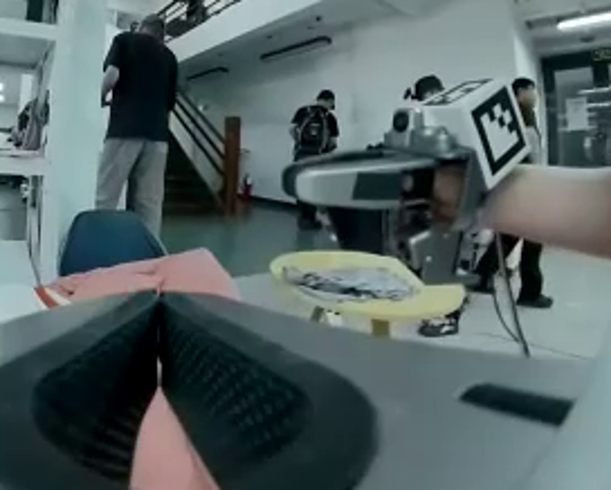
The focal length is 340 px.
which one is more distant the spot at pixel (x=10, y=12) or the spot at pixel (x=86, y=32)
spot at pixel (x=86, y=32)
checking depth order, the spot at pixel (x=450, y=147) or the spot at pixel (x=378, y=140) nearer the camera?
spot at pixel (x=450, y=147)
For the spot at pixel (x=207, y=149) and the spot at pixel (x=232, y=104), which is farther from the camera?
spot at pixel (x=232, y=104)
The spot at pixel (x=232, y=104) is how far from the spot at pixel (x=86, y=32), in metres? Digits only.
4.96
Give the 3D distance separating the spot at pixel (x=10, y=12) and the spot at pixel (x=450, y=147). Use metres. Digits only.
1.23
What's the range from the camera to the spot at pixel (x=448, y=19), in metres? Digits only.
3.43
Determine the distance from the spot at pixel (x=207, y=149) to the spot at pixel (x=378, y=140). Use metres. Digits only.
2.37
